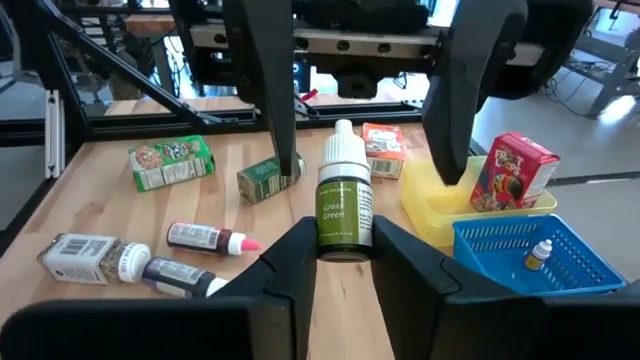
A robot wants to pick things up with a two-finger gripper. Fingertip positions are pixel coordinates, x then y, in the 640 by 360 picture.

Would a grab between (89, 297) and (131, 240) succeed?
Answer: Yes

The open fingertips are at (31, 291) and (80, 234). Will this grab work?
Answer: No

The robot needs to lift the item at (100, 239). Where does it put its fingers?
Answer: [[123, 291], [152, 249]]

